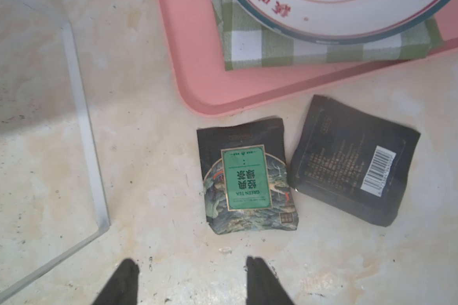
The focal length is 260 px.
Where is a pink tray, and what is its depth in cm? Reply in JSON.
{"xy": [177, 26], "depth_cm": 24.7}
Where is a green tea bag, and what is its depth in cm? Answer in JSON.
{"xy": [246, 177], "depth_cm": 22.6}
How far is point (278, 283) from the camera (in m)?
0.080
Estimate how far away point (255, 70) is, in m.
0.233
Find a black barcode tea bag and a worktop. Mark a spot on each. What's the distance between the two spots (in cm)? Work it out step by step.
Black barcode tea bag: at (352, 160), depth ≈ 21.3 cm
Worktop: at (352, 270), depth ≈ 21.0 cm
Gap in the image plane ≈ 8.2 cm
Depth gap = 21.3 - 21.0 = 0.3 cm
Distance = √(gap in the image plane² + depth gap²) = √(8.2² + 0.3²) = 8.2 cm
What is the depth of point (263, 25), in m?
0.216
